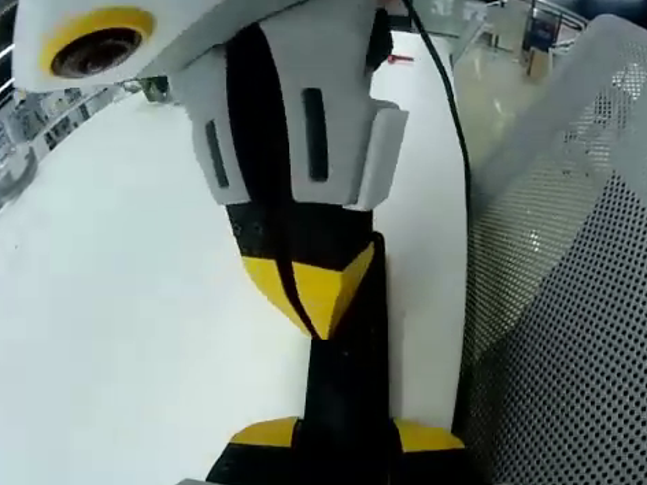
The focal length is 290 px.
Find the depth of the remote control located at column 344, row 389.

About 11.9 centimeters

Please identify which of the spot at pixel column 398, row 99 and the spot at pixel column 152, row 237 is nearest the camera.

The spot at pixel column 152, row 237

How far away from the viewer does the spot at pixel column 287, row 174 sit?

About 10.2 centimeters

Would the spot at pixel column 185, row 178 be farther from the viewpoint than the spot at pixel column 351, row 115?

Yes

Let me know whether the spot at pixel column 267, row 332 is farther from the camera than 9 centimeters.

Yes

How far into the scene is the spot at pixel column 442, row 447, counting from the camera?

About 6.9 centimeters

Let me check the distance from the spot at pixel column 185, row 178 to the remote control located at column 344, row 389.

About 25.0 centimeters

